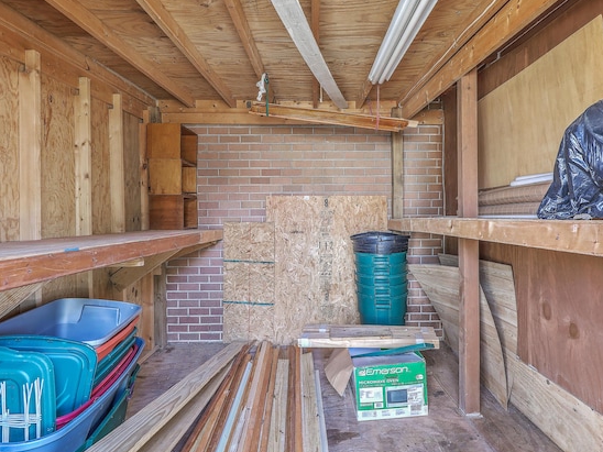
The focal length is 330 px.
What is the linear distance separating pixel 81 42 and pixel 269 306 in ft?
8.35

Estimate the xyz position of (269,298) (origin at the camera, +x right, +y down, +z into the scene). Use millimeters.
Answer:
(-319, 727, 3280)

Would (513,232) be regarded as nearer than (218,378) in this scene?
Yes

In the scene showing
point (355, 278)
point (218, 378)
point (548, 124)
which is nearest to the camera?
point (548, 124)

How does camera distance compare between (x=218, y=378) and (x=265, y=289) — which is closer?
(x=218, y=378)

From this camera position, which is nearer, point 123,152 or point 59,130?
point 59,130

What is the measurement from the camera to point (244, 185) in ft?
11.0

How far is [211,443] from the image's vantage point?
5.95 ft

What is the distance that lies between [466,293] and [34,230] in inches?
104

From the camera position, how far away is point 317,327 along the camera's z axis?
2497 millimetres

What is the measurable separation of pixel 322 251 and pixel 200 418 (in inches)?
68.9

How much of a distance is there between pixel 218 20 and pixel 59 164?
139cm

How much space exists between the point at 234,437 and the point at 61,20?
262cm

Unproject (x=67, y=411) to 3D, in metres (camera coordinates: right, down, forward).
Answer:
(-1.01, 0.81, 1.45)

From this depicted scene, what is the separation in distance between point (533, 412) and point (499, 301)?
0.71 meters

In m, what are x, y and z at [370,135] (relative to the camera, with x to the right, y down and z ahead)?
(0.71, -0.92, 3.33)

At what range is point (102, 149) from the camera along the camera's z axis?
2648 millimetres

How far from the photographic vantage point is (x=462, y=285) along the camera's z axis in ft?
6.90

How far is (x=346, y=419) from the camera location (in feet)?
6.99

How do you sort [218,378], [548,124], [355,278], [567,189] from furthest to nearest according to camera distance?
[355,278]
[218,378]
[548,124]
[567,189]

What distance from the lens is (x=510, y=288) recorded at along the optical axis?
2.24m

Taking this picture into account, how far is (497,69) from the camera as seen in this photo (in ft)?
7.99

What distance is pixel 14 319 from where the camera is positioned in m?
1.77
